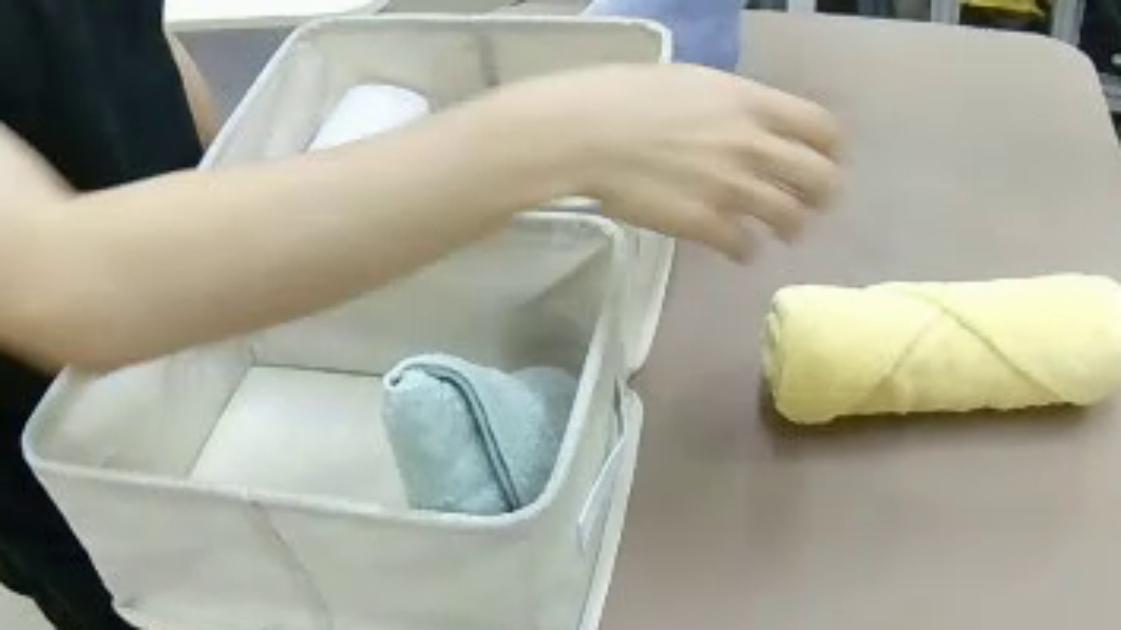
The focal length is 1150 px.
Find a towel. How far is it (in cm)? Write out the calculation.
Pixel: (476, 432)
Edge pixels: (465, 514), (482, 370)
Span in pixels = √((482 − 465)² + (514 − 370)²) = 145 px
True span ≈ 6.5 cm
Distance = focal length × true span / span in pixels = 1150 × 6.5 / 145 = 51.6 cm
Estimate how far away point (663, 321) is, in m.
0.761
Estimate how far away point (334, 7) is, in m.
1.162
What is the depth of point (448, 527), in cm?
48.2
